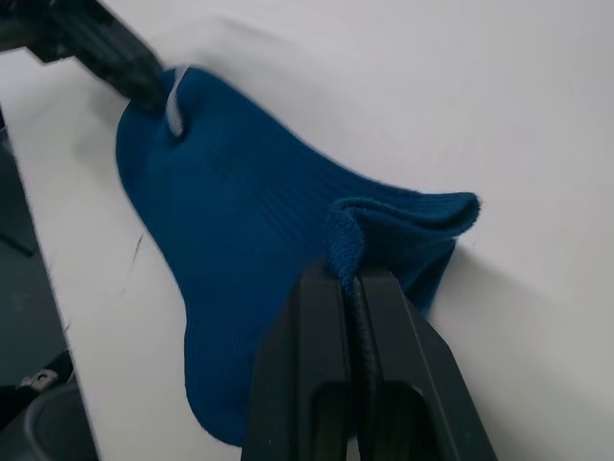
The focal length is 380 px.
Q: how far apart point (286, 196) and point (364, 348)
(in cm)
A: 8.4
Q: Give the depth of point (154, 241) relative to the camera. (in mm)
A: 169
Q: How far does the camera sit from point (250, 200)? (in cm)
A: 14.5
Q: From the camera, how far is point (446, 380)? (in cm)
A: 6.0
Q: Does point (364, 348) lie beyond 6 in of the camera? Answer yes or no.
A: No.
